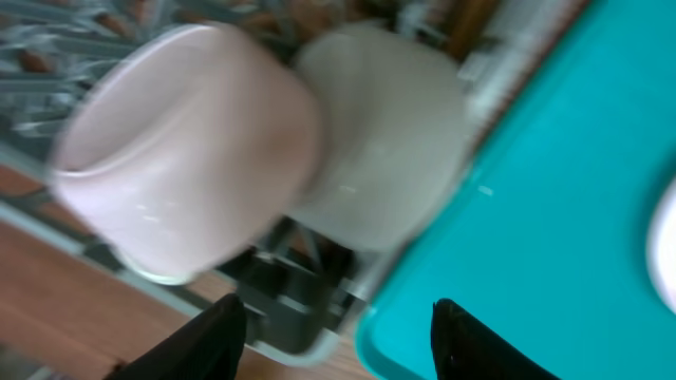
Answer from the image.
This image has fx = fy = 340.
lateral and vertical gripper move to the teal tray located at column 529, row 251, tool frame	right by 15.3 centimeters, down by 9.2 centimeters
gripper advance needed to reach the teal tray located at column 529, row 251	15.3 centimeters
